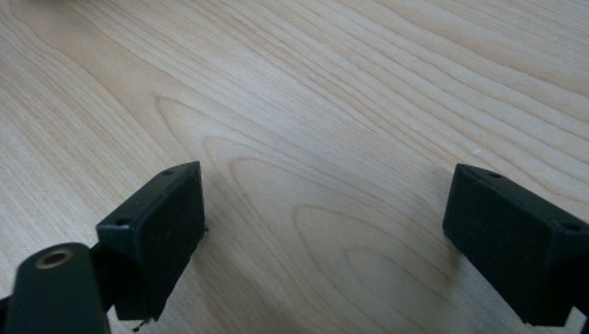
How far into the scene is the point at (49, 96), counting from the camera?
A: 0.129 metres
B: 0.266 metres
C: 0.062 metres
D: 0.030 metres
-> A
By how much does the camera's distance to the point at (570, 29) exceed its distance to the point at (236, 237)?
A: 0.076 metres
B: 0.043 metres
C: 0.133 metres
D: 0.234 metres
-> B
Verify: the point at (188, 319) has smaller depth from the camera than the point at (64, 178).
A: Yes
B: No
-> A
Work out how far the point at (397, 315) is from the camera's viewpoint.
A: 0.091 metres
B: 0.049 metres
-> A
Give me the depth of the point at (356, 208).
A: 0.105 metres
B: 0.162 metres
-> A
